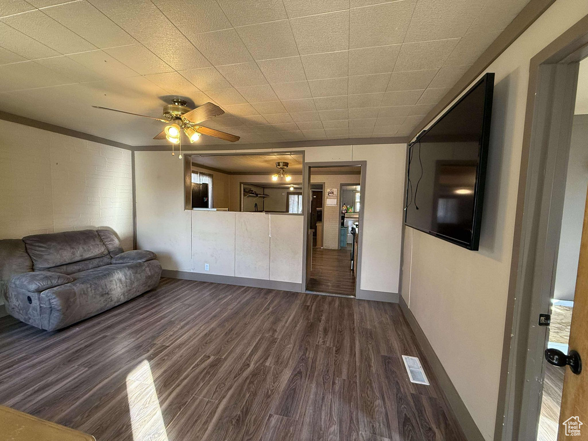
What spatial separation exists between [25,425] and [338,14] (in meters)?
2.13

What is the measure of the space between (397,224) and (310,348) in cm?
223

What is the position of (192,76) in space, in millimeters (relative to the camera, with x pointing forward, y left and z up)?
(1869, 863, 1217)

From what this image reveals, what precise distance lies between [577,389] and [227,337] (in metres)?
2.55

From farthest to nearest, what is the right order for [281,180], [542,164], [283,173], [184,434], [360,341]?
1. [281,180]
2. [283,173]
3. [360,341]
4. [184,434]
5. [542,164]

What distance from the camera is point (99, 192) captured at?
384 cm

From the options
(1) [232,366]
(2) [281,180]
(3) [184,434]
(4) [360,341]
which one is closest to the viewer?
(3) [184,434]

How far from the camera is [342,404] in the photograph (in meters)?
1.67

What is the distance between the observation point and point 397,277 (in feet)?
11.5

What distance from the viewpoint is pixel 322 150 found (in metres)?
3.66

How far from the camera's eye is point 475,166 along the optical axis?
1.31m

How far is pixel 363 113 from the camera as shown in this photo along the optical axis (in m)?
2.55

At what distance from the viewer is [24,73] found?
1.88 meters

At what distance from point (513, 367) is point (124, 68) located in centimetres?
320

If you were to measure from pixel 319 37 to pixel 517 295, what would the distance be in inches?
71.8

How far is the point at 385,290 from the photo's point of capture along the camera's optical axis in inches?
140

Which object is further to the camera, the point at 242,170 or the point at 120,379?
the point at 242,170

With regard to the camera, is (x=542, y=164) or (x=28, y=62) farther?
(x=28, y=62)

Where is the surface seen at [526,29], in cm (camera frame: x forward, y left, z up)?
(115, -121, 99)

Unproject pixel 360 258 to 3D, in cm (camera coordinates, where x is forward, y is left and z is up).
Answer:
(363, -109, -63)

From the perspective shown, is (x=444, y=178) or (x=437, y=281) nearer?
(x=444, y=178)

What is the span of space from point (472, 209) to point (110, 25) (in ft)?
8.03

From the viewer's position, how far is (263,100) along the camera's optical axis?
90.2 inches
